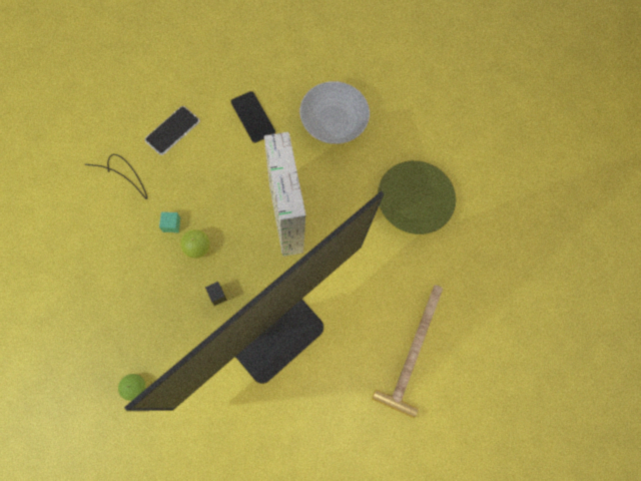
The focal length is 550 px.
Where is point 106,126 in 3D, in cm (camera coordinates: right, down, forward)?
(-59.4, -31.6, 151.7)

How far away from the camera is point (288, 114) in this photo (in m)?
1.555

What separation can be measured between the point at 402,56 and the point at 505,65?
312mm

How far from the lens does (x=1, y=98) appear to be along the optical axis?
1.527 m

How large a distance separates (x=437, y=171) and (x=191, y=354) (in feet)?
2.958

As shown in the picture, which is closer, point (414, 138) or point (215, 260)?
point (215, 260)

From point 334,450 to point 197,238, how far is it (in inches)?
24.02

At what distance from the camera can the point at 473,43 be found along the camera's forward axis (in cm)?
165.6

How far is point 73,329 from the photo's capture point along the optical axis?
135.1cm

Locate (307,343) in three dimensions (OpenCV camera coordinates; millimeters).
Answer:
(-31, 256, 1359)

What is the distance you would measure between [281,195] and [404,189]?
457 millimetres

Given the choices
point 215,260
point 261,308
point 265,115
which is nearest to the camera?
point 261,308

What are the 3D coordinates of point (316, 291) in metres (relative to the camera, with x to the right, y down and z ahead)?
(-0.009, 0.131, 1.409)

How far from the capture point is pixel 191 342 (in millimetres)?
1356

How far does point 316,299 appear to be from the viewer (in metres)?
1.402

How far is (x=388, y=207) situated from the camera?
1.472 meters

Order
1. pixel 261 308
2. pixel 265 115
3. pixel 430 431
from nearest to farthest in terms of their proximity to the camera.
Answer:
pixel 261 308 < pixel 430 431 < pixel 265 115

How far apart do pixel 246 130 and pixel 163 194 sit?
289mm

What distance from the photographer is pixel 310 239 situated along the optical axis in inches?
57.02

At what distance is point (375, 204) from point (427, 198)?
0.542m

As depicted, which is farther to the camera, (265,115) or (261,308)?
(265,115)

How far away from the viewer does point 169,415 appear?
130.3 cm

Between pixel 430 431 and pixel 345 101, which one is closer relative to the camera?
pixel 430 431
